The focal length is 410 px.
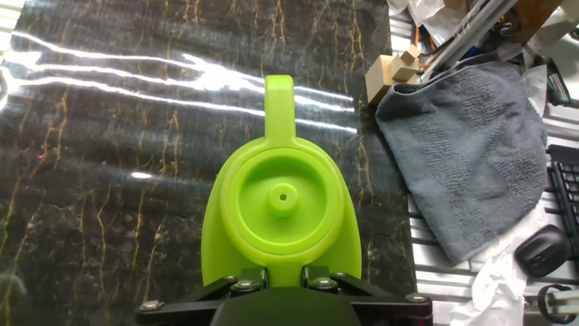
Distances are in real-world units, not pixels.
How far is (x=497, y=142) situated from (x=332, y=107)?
29.1 cm

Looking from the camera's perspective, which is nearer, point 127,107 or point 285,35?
point 127,107

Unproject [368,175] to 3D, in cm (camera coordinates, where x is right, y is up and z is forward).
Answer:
(12.1, -2.6, 64.7)

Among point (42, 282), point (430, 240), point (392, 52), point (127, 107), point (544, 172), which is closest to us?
point (42, 282)

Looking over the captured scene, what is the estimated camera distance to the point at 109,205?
524mm

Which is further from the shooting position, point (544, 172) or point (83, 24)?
point (544, 172)

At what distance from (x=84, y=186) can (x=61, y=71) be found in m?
0.18

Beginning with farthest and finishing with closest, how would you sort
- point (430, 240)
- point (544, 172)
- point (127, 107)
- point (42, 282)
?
point (544, 172)
point (430, 240)
point (127, 107)
point (42, 282)

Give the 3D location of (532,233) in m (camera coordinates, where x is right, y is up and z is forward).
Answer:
(0.396, -0.122, 0.677)

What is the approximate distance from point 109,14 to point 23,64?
0.479 ft

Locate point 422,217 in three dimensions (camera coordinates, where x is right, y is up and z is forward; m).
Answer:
(0.203, -0.092, 0.642)

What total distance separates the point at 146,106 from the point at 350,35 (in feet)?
1.29

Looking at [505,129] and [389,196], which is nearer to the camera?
[389,196]

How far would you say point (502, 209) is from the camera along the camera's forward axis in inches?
26.07

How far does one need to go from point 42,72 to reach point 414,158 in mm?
566

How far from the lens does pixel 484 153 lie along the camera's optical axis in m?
0.69

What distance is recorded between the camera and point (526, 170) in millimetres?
672

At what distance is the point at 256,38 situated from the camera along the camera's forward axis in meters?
0.70

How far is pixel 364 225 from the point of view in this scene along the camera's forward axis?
0.61 metres

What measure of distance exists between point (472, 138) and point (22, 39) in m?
0.72

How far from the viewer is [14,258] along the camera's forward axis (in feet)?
1.55

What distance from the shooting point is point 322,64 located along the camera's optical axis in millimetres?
713

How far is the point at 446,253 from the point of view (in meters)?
0.61
